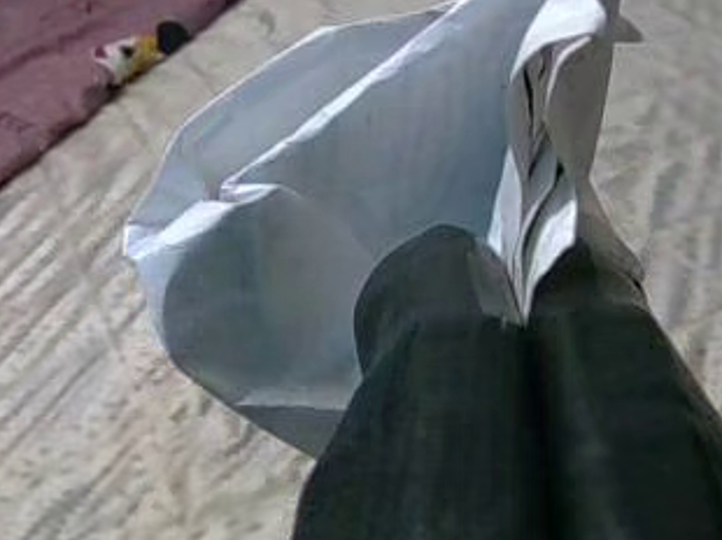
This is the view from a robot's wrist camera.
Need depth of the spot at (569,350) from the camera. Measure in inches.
2.8 in.
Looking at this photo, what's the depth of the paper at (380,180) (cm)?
12.0 cm.
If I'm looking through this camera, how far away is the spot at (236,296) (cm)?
11.2 cm.
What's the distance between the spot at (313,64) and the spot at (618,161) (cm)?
67.6 cm.
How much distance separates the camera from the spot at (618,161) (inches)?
30.1 in.
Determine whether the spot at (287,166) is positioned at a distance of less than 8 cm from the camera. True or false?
False.
